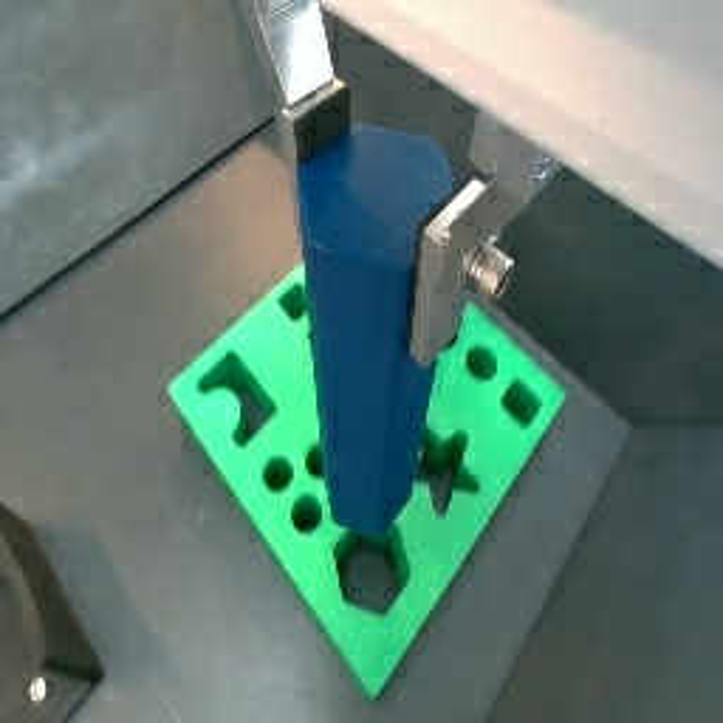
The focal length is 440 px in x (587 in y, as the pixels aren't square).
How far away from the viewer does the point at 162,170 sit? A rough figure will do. Approximately 50 centimetres
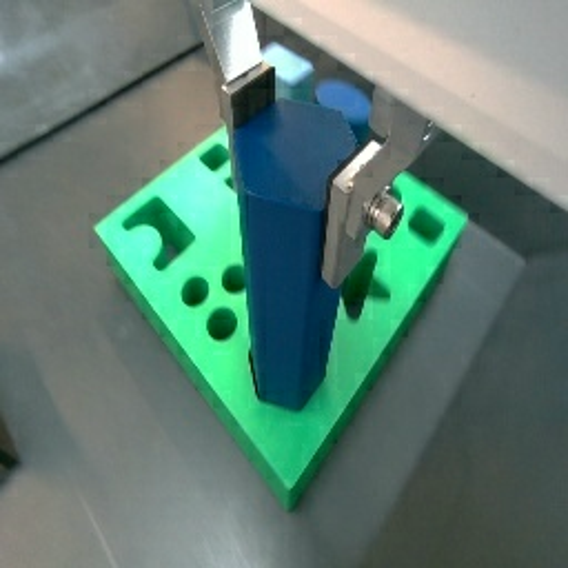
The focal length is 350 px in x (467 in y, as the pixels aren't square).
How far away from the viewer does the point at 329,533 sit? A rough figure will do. Approximately 23 centimetres
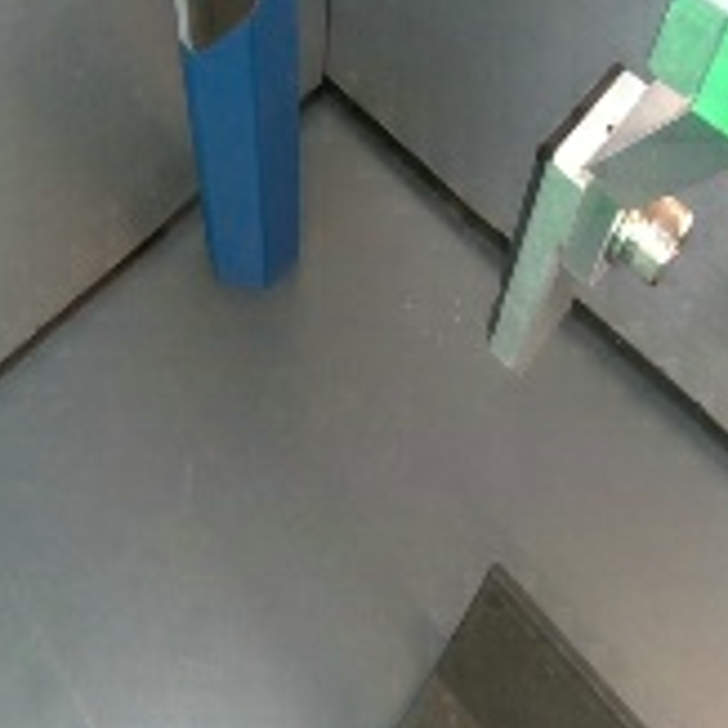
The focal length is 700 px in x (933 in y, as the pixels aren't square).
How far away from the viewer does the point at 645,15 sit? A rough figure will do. Approximately 32 centimetres
